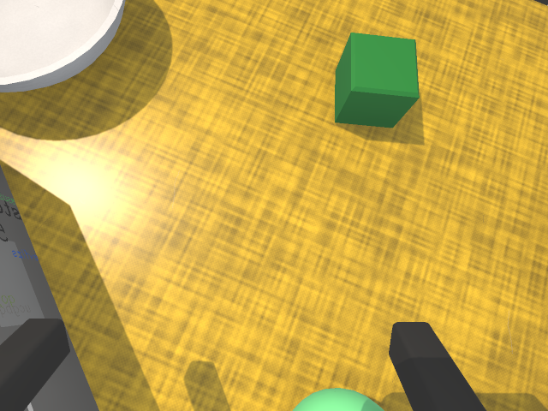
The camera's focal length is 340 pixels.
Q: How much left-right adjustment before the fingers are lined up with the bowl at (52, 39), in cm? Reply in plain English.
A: Taken left-right from the claw, the bowl at (52, 39) is located 8.9 centimeters to the left.
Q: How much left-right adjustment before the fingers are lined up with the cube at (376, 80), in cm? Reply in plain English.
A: Taken left-right from the claw, the cube at (376, 80) is located 5.0 centimeters to the right.
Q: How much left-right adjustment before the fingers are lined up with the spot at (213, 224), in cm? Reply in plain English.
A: Taken left-right from the claw, the spot at (213, 224) is located 1.5 centimeters to the left.
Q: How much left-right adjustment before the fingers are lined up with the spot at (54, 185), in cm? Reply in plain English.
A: Taken left-right from the claw, the spot at (54, 185) is located 8.0 centimeters to the left.
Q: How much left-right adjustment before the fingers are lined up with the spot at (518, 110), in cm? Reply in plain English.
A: Taken left-right from the claw, the spot at (518, 110) is located 13.1 centimeters to the right.
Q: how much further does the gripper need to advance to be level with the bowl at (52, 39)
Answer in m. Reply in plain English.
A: The bowl at (52, 39) lies ahead of the gripper tips, along the gripper axis, by 0.103 meters.
